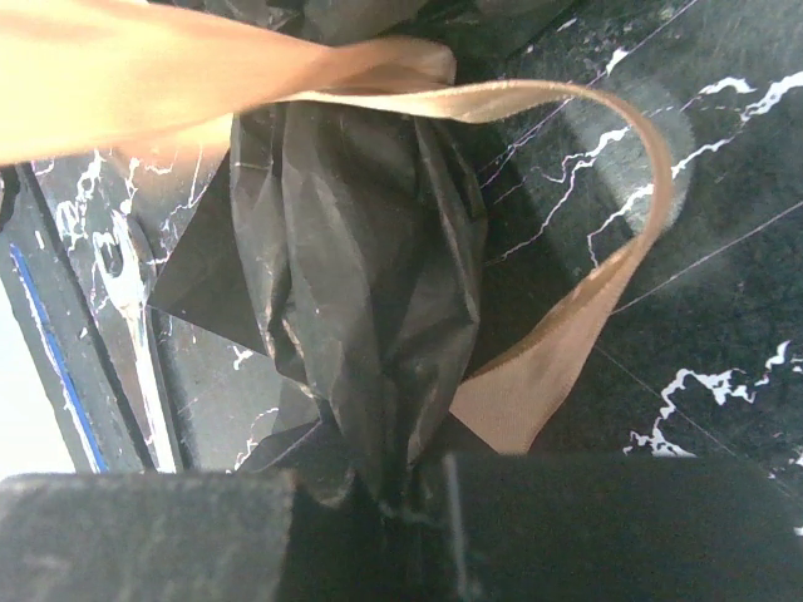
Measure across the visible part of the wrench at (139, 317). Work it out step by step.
Real size ≈ 12.6 cm
Edges: (111, 217), (181, 460)
Size in the image = √((181 − 111)² + (460 − 217)²) = 253 px
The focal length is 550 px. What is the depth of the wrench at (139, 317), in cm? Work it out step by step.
Distance from the camera = focal length × real size ÷ size in the image = 550 × 12.6 ÷ 253 = 27.4 cm
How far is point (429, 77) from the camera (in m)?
0.10
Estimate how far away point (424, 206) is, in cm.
8.9
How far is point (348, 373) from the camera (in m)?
0.07
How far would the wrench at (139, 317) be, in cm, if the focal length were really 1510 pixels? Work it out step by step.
Distance from the camera = focal length × real size ÷ size in the image = 1510 × 12.6 ÷ 253 = 75.2 cm
